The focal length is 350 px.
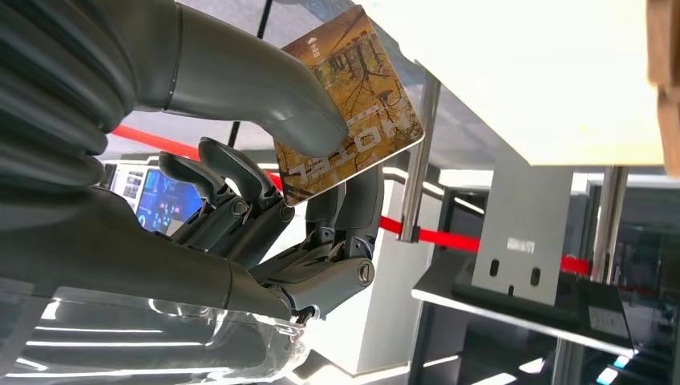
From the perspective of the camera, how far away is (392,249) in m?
2.875

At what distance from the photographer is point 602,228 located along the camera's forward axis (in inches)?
43.60

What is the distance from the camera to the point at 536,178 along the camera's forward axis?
3.141ft

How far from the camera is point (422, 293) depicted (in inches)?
38.02

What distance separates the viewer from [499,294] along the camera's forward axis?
90.0 cm

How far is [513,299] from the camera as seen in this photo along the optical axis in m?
0.881

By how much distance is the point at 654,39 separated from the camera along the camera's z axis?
69mm

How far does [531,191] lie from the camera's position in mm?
951

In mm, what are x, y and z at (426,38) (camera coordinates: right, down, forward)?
(65, -118, 255)

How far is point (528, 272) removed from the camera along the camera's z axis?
0.889 meters
